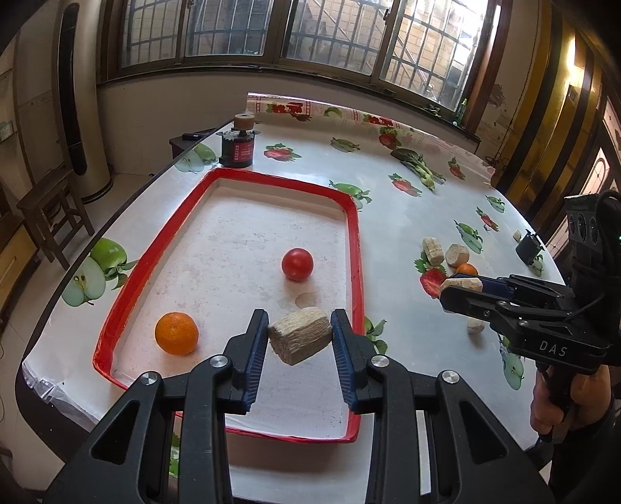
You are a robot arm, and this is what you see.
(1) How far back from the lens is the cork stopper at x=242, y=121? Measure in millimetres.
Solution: approx. 337 mm
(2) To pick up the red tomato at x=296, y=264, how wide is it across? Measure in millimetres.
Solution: approx. 31 mm
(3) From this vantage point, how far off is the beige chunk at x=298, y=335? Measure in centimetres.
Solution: approx. 11.0 cm
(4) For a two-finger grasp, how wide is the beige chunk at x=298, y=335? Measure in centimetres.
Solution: approx. 3.1 cm
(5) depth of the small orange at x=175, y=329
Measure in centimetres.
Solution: approx. 15.5 cm
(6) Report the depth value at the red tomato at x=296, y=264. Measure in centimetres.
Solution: approx. 22.9 cm
